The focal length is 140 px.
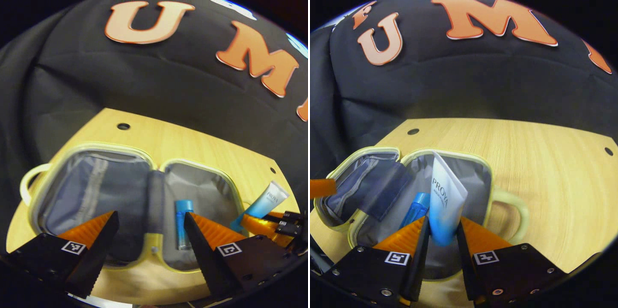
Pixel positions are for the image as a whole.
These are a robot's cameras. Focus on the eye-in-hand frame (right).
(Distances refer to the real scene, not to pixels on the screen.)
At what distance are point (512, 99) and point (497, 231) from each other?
1.468 ft

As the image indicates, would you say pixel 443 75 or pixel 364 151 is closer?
pixel 364 151

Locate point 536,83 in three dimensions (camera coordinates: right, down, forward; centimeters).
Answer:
(25.1, -26.0, 35.0)

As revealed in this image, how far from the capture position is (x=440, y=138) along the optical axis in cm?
48.1

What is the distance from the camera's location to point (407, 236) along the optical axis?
0.09 metres

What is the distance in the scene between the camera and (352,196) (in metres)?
0.24

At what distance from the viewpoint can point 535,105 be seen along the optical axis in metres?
0.42

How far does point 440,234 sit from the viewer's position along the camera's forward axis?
4.32 inches

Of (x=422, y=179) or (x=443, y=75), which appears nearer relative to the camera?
(x=422, y=179)

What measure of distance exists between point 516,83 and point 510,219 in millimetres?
436

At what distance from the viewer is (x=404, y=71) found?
41.1 centimetres

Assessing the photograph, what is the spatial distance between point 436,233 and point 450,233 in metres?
0.01

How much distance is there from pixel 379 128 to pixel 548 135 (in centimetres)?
82.8

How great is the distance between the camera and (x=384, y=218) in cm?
21.6

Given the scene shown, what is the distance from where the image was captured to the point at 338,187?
251 mm

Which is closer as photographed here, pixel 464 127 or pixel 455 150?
pixel 455 150

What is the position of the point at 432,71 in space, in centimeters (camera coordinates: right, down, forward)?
(-9.9, -33.7, 40.3)
